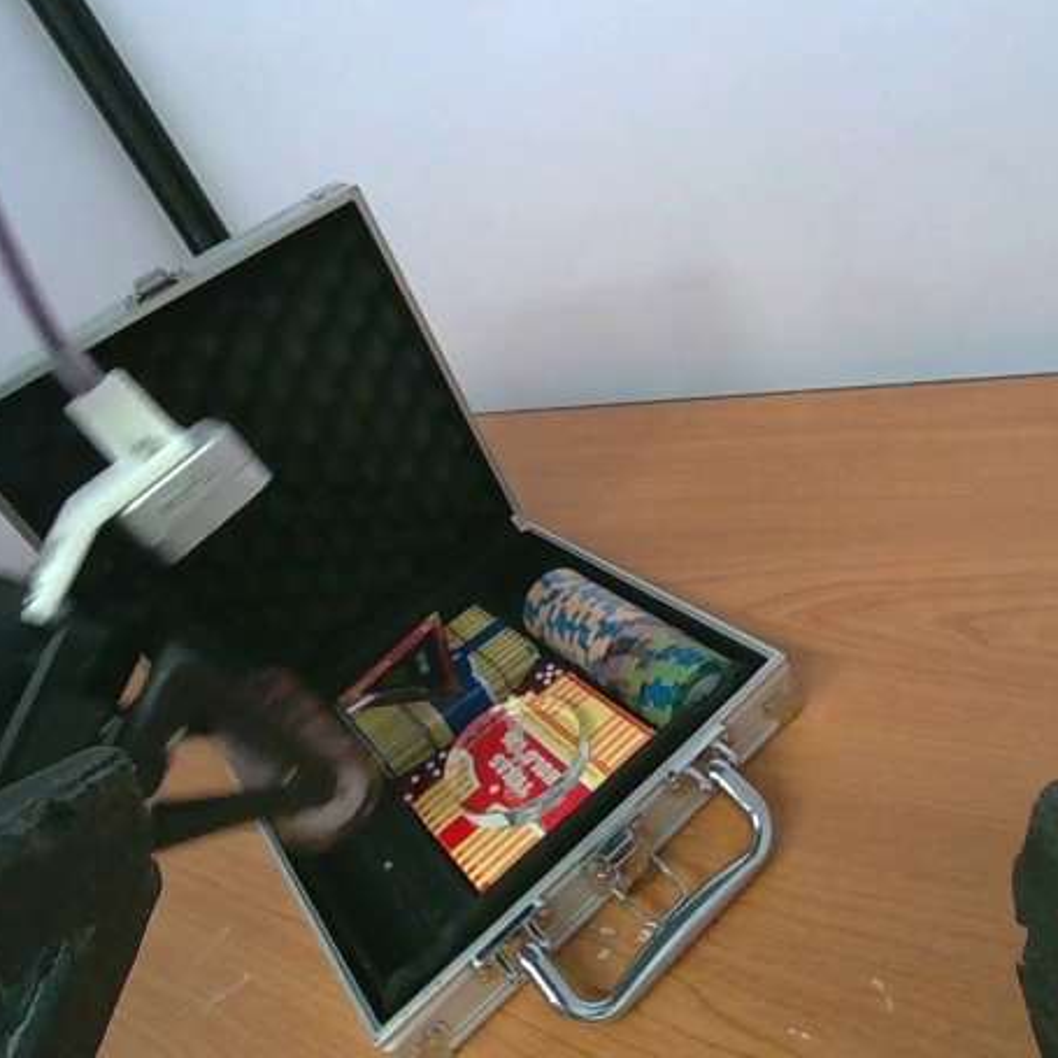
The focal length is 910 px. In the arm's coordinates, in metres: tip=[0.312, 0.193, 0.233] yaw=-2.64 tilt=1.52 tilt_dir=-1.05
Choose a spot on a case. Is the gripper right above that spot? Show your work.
Case: pixel (459, 984)
Where the gripper would land: below the picture
Offset right in the picture ~ -0.124 m
Offset up in the picture ~ 0.113 m
Picture right, in the arm's axes = (cos(yaw), sin(yaw)) = (cos(-2.64), sin(-2.64)) = (-0.877, -0.481)
Picture up, in the arm's axes = (-sin(yaw), cos(yaw)) = (0.481, -0.877)
Move = offset right * picture right + offset up * picture up = -0.124 * (-0.877, -0.481) + 0.113 * (0.481, -0.877) = (0.163, -0.039) m
Goal = tip + move = (0.312, 0.193) + (0.163, -0.039) = (0.475, 0.154) m
Distance to move = sqrt(0.163**2 + (-0.039)**2) = 0.168 m
Lined up (within 0.02 m)? 0.168 >= 0.02, so no
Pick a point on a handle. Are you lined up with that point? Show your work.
Handle: pixel (754, 819)
Where the gripper would land: below the picture
Offset right in the picture ~ -0.016 m
Offset up in the picture ~ 0.160 m
Picture right, in the arm's axes = (cos(yaw), sin(yaw)) = (cos(-2.64), sin(-2.64)) = (-0.877, -0.481)
Picture up, in the arm's axes = (-sin(yaw), cos(yaw)) = (0.481, -0.877)
Move = offset right * picture right + offset up * picture up = -0.016 * (-0.877, -0.481) + 0.160 * (0.481, -0.877) = (0.091, -0.133) m
Goal = tip + move = (0.312, 0.193) + (0.091, -0.133) = (0.403, 0.060) m
Distance to move = sqrt(0.091**2 + (-0.133)**2) = 0.161 m
Lined up (within 0.02 m)? 0.161 >= 0.02, so no
